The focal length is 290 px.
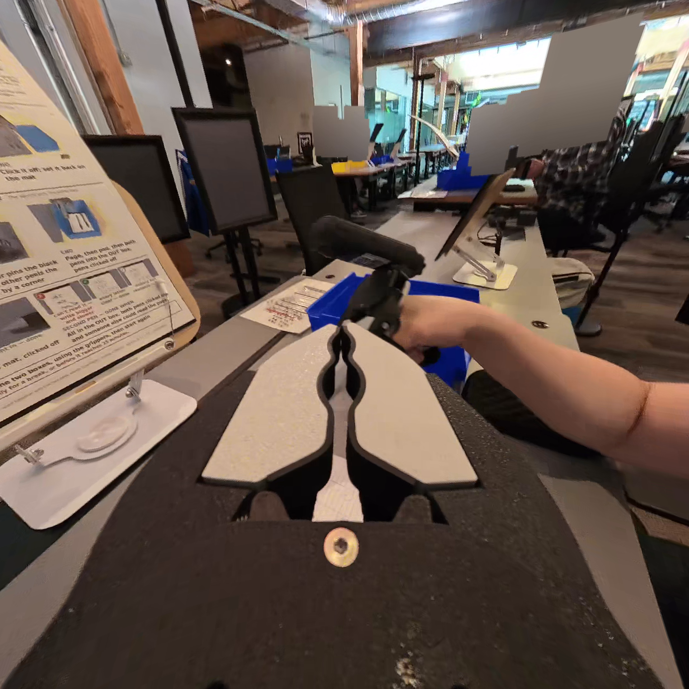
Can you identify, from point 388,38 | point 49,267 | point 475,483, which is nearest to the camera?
point 475,483

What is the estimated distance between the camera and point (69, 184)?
0.331 meters

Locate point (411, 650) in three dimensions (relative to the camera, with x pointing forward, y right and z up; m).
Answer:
(0.039, 0.009, -0.041)

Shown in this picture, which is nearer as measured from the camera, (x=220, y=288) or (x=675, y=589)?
(x=675, y=589)

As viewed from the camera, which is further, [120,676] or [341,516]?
[341,516]

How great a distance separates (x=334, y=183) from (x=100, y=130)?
373.4cm

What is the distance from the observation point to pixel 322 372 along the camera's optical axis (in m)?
0.096

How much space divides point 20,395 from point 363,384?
38.2 centimetres

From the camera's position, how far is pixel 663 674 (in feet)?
0.744

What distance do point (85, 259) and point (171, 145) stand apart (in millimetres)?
5461

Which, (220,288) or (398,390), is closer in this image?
(398,390)

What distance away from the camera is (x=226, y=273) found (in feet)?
9.861

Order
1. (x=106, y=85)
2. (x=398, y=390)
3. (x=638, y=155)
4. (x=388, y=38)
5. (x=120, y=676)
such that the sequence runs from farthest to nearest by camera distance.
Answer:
(x=388, y=38) → (x=106, y=85) → (x=638, y=155) → (x=398, y=390) → (x=120, y=676)

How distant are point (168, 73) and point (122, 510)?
6.225 m

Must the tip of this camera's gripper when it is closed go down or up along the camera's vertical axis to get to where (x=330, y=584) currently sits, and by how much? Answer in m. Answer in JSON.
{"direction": "down", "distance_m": 0.045}

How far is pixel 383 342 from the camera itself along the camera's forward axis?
0.113 m

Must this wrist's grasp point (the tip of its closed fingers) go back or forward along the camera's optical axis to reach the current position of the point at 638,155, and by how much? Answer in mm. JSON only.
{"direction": "forward", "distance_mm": 1366}

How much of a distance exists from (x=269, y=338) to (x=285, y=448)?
0.599 m

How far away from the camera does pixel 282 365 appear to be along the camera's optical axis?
9.8 centimetres

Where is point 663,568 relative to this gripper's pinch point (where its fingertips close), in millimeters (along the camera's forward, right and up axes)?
(233, 418, -301)

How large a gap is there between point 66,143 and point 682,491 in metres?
0.963

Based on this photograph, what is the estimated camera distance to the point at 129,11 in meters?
3.599

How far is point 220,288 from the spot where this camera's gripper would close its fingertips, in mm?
2849

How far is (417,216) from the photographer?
1.746m

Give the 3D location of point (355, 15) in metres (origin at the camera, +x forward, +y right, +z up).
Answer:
(4.538, 0.177, 5.157)

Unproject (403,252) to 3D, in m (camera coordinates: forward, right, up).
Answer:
(0.292, 0.059, 0.093)

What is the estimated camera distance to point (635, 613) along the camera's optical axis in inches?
10.06
